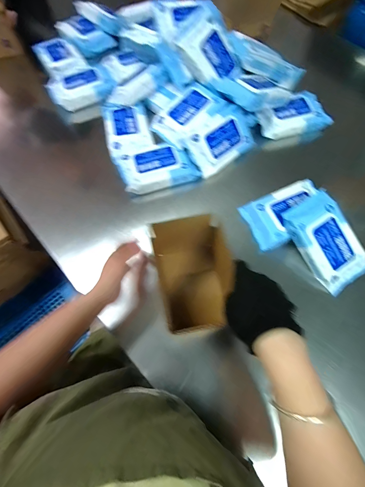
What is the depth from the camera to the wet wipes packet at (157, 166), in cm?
56.9
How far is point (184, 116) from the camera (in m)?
0.557
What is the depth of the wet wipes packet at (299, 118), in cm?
62.0
